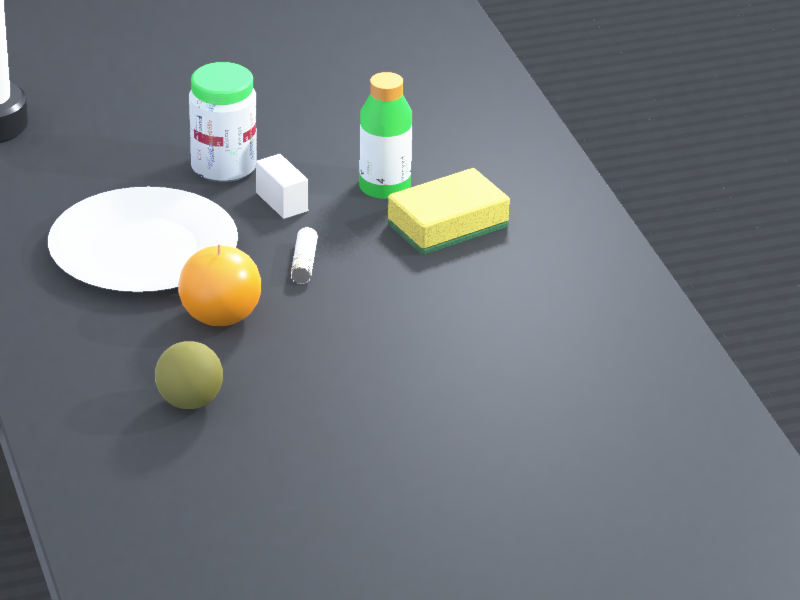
Checking the point at 698,204 against the sponge at pixel 448,211, the farther from the camera turns out to be the point at 698,204.
The jar at pixel 222,122 is at a depth of 8 feet.
In camera coordinates, the battery at pixel 304,255 has a depth of 8 feet.
From the viewpoint of this photo, the block at pixel 282,186 is 8 feet away.
Ranking the point at 586,210 and the point at 675,261 by depth, the farther comes out as the point at 675,261.
From where the picture was taken, the point at 785,101 is about 14 feet away.
